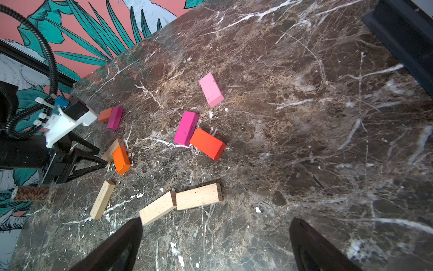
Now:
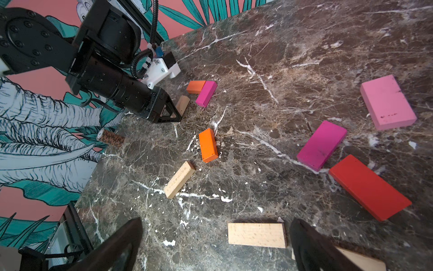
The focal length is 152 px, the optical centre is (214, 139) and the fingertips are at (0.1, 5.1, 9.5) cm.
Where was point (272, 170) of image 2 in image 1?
[165, 158]
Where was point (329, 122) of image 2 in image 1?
[188, 111]
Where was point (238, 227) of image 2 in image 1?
[145, 209]
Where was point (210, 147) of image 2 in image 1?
[121, 161]
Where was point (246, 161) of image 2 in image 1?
[149, 159]
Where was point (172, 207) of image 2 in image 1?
[102, 225]
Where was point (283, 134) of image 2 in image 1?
[168, 129]
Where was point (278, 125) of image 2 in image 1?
[165, 124]
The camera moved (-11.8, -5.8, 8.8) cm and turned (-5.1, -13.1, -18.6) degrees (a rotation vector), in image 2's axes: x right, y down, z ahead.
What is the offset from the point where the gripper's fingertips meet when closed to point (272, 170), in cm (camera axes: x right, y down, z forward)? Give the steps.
Match in image 1: (165, 158)
Lens distortion: small
Without the rotation = (165, 158) rotated by (5.1, 13.1, 18.6) degrees = (200, 134)
Parallax in x = 200 - 272 = -72 px
Pixels from centre = 200 - 214 = -14 px
Depth = (focal length * move right - pixels from centre * move ahead) / parallax = (152 * (-11.8) - (-14) * 8.8) / (-72) = (-1793.6 - (-123.2)) / (-72) = -1670.4 / (-72) = 23.2 cm
Right of the camera: about 8.9 cm
Down from the camera: about 4.5 cm
Offset = (right, down, depth) - fingertips = (8.9, 4.5, 23.2) - (0.1, 5.1, 9.5) = (8.8, -0.6, 13.7) cm
Would the fingertips close on that exact spot? no
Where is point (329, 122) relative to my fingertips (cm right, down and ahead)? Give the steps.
Match in image 1: (188, 111)
Lens distortion: small
Without the rotation = (188, 111) rotated by (5.1, 13.1, 18.6) degrees = (235, 96)
Parallax in x = 235 - 329 = -94 px
Pixels from centre = 235 - 214 = 21 px
Depth = (focal length * move right - pixels from centre * move ahead) / parallax = (152 * (-11.8) - 21 * 8.8) / (-94) = (-1793.6 - 184.8) / (-94) = -1978.4 / (-94) = 21.0 cm
Right of the camera: about 15.9 cm
Down from the camera: about -2.2 cm
Offset = (right, down, depth) - fingertips = (15.9, -2.2, 21.0) - (0.1, 5.1, 9.5) = (15.8, -7.3, 11.5) cm
Would the fingertips close on that exact spot? no
